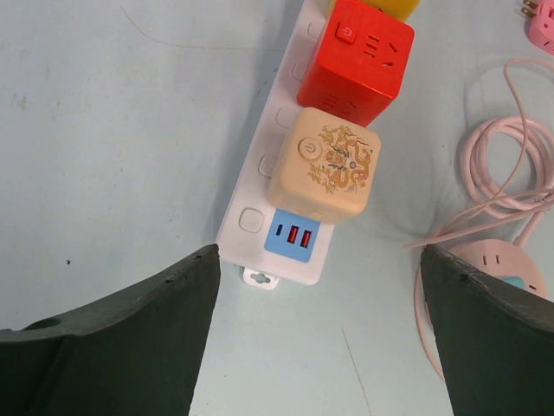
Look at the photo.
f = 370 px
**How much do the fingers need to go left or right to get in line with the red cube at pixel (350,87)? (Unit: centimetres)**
right by 1.9 centimetres

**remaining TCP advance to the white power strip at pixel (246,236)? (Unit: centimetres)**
7.1 centimetres

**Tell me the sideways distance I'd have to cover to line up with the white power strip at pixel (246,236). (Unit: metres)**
left by 0.052 metres

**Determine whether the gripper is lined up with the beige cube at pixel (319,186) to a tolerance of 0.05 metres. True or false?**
true

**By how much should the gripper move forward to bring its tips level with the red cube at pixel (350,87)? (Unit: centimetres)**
13.6 centimetres

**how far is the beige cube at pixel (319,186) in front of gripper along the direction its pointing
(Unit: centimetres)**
6.9 centimetres

